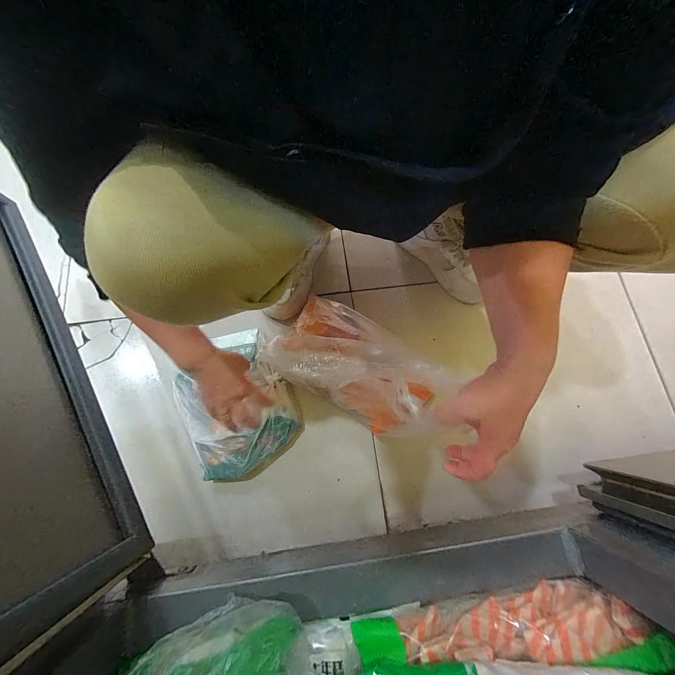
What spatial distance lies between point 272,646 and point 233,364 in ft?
1.00

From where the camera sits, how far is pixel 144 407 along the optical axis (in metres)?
0.54

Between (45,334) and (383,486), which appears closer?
(45,334)

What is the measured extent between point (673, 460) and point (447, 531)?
1.855 ft

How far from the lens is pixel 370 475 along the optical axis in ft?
1.72

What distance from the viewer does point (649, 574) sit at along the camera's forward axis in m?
0.30

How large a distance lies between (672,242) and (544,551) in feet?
1.19

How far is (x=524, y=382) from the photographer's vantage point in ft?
0.80

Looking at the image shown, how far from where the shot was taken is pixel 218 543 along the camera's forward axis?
1.630 feet

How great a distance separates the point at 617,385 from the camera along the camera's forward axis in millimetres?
584

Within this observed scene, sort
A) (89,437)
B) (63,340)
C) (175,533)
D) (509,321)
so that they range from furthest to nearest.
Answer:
(175,533)
(63,340)
(89,437)
(509,321)

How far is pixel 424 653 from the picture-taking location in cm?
28.0

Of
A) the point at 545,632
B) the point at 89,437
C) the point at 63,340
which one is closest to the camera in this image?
the point at 545,632

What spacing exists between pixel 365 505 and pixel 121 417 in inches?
18.68

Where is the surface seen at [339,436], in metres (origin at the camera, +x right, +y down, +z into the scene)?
(0.004, 0.186, 0.535)

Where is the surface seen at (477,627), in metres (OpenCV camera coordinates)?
(0.155, 0.321, 0.314)

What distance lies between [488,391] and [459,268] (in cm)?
38.1

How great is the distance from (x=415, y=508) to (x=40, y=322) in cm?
65.5

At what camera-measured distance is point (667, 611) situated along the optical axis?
0.28m

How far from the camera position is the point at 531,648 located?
29.6 cm

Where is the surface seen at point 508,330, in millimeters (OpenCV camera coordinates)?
(157, -6, 259)

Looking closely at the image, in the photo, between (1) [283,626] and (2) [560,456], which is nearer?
(1) [283,626]

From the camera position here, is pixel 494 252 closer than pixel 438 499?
Yes
